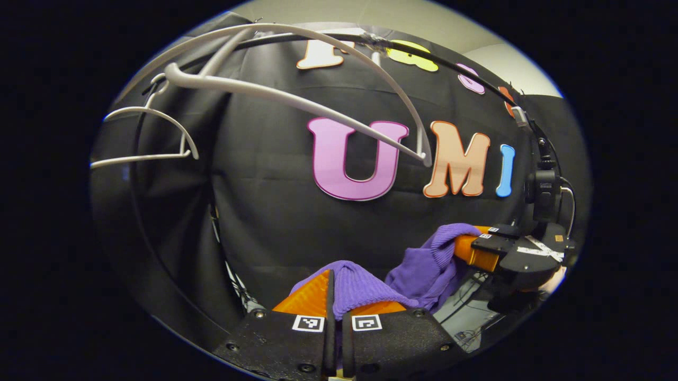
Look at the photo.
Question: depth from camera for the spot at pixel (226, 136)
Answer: 45 cm

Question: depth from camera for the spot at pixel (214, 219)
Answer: 49 cm

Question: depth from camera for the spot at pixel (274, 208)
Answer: 54 cm

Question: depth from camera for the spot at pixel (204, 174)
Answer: 43 cm

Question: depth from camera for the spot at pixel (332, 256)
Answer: 59 cm

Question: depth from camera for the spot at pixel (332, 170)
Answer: 54 cm

